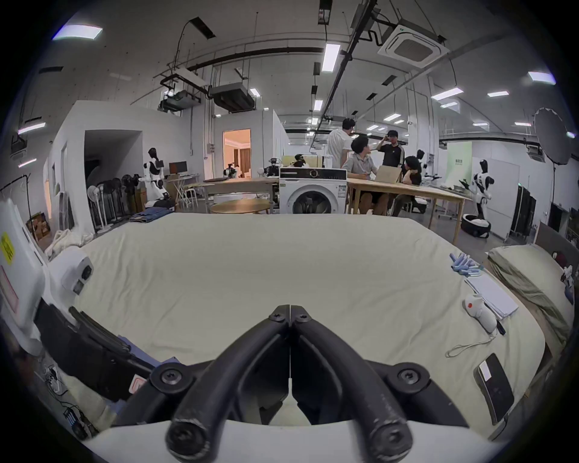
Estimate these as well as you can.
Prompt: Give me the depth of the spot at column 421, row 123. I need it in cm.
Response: around 417.8 centimeters

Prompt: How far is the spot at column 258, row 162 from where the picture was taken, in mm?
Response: around 5995 millimeters

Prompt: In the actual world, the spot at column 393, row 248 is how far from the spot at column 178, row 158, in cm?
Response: around 644.7 centimeters

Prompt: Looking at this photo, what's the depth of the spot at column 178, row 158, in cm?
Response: around 475.6 centimeters

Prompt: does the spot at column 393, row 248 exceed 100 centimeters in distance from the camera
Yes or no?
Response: no

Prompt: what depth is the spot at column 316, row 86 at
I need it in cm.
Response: around 603.6 centimeters

